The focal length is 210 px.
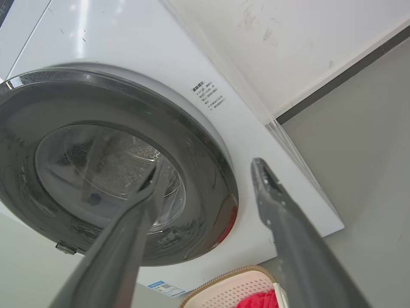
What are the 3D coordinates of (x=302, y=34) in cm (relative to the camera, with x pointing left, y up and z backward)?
(-39.0, 47.8, -82.4)

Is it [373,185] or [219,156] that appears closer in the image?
[219,156]

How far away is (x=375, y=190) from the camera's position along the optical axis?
1.829 feet

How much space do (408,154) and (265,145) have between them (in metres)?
0.474

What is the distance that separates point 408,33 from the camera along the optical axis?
0.773 metres

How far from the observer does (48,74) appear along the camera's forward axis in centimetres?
27.0

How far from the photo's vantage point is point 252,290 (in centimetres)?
53.2

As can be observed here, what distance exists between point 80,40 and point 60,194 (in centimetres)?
35.4

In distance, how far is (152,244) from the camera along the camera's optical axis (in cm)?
51.9

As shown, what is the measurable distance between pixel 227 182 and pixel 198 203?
9.1 centimetres

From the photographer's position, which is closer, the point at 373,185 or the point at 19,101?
the point at 19,101

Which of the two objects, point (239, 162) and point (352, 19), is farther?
point (352, 19)

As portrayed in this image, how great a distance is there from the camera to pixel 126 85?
0.269 metres

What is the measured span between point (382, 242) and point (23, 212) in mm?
823

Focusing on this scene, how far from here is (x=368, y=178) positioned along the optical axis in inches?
23.31

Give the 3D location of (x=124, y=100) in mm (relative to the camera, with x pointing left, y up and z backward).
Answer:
(109, 73, -284)

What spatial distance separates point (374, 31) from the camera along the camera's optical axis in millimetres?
782
